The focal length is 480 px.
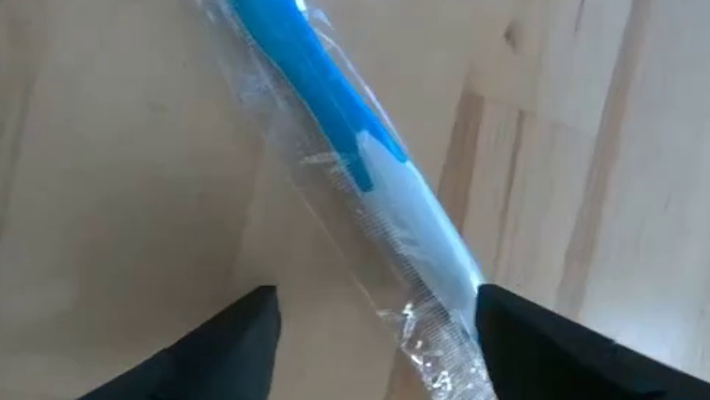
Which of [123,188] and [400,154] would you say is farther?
[400,154]

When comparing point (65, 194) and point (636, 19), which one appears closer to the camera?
point (65, 194)

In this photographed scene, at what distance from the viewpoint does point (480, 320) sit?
101 millimetres

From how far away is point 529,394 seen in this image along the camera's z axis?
8.2 cm

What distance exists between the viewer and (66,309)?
0.271 ft

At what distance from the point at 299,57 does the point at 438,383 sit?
0.271 feet

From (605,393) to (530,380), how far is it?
0.020 meters

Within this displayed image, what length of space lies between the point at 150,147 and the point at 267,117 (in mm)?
23

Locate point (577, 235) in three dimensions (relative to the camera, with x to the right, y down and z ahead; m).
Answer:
(0.059, 0.009, 0.126)

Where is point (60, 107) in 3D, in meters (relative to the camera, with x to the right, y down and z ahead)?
(-0.050, -0.016, 0.078)

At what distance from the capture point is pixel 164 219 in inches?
3.37

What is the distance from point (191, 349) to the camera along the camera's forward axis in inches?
2.72

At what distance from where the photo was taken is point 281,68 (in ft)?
0.309

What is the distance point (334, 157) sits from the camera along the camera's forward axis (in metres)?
0.101

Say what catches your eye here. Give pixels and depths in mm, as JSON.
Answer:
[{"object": "wrapped blue toothbrush", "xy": [344, 179], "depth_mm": 102}]

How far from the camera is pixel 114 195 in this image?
8.2 centimetres

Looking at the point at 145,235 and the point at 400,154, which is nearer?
the point at 145,235
